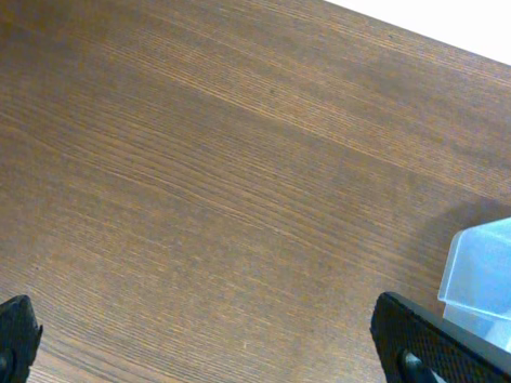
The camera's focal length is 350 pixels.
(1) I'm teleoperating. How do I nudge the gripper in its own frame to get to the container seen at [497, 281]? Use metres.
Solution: 0.253 metres right, then 0.135 metres down, then 0.169 metres forward
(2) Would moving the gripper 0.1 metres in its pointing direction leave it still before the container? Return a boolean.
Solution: true
